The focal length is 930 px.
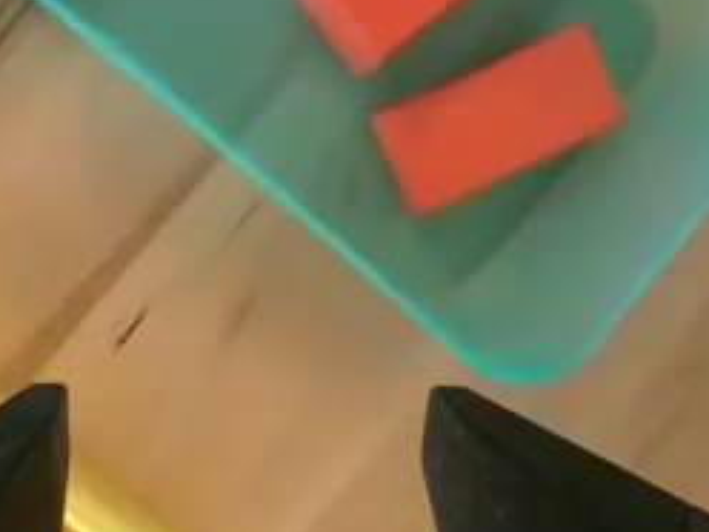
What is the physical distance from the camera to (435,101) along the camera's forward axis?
9.90 inches

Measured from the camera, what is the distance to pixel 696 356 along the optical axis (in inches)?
11.38

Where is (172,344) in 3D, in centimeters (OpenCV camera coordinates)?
(-5.1, 2.2, 25.6)

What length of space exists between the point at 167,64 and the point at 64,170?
0.134 feet

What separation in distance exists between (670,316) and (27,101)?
0.193 meters

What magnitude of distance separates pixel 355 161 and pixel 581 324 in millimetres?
80

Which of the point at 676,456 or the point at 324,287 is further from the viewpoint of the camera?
the point at 676,456

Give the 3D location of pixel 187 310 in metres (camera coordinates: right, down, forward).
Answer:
(-0.047, 0.012, 0.257)

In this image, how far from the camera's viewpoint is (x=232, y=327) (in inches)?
10.22

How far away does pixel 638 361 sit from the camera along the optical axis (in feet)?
0.937

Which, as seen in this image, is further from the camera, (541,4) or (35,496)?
(541,4)

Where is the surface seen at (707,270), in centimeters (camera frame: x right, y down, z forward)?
(9.9, 0.1, 28.8)

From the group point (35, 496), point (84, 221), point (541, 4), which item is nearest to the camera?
point (35, 496)

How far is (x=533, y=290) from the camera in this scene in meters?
0.260

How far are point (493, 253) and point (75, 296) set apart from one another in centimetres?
11.9

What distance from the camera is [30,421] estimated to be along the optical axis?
87mm

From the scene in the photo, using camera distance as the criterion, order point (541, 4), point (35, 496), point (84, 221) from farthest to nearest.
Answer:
point (541, 4) > point (84, 221) > point (35, 496)

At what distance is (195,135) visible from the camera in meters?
0.255

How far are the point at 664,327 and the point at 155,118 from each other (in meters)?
0.157

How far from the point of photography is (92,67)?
0.812ft

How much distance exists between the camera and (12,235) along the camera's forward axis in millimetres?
245
